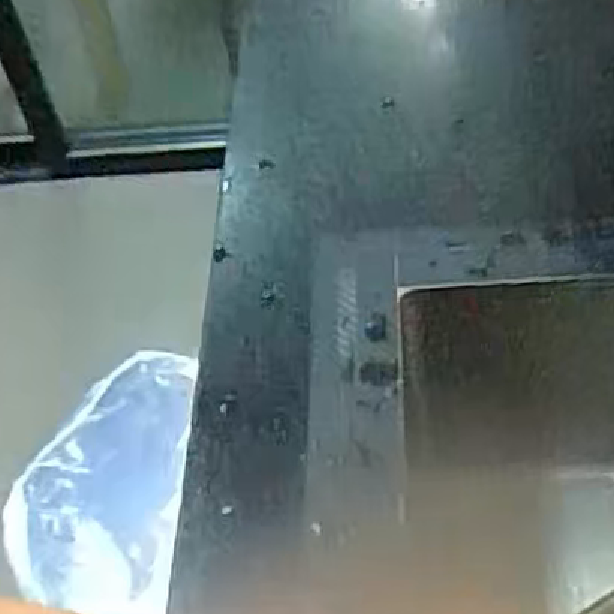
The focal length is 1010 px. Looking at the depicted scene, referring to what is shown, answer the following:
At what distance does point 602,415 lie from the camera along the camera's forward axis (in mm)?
663

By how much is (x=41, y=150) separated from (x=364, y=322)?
1.39 meters

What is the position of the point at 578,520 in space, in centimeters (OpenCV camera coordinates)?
(18.0, 14.2, 65.3)

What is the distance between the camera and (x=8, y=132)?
5.940ft

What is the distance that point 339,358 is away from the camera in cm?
53.5

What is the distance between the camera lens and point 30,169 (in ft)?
5.98

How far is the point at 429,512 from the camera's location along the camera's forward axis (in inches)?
26.07

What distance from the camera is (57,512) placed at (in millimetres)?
605

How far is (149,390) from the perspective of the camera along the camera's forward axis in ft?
2.09

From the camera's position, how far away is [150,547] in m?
0.65

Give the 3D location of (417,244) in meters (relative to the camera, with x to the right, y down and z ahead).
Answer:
(0.066, -0.036, 0.603)

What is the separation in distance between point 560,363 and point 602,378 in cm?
3.1

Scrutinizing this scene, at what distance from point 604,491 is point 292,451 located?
0.820ft

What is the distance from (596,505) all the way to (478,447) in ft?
0.29

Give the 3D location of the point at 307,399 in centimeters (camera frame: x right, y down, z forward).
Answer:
(0.1, 4.8, 52.2)

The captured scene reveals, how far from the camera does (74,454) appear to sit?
608mm
